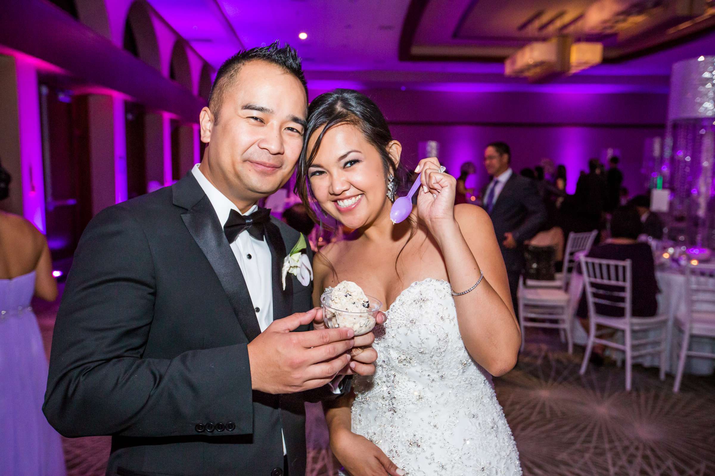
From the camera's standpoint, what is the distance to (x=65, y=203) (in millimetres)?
7172

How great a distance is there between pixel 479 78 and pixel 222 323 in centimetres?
1305

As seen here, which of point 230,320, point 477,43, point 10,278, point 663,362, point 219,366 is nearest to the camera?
point 219,366

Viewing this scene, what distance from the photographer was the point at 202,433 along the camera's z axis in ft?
3.36

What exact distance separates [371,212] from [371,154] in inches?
8.2

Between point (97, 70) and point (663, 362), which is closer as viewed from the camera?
point (663, 362)

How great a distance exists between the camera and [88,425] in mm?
998

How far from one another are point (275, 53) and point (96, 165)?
22.2 feet

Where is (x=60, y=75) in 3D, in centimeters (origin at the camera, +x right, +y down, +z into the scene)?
(-361, -198, 561)

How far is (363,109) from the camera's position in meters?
1.67

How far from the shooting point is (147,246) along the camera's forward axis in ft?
3.73

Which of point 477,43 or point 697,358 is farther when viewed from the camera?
point 477,43

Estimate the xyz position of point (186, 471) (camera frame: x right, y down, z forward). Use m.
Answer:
(-0.43, 0.60, 1.17)

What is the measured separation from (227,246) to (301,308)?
38 cm

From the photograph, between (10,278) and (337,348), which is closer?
(337,348)

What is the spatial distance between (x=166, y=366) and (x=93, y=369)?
146mm

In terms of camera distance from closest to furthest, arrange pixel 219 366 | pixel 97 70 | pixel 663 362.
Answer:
pixel 219 366, pixel 663 362, pixel 97 70

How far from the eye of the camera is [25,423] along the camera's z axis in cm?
250

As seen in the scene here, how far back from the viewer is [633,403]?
13.0 ft

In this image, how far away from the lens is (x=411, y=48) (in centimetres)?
1071

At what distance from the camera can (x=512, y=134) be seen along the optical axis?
1379cm

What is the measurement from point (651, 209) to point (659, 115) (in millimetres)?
10037

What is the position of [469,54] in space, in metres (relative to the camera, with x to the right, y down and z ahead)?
(2.73, -4.48, 11.27)
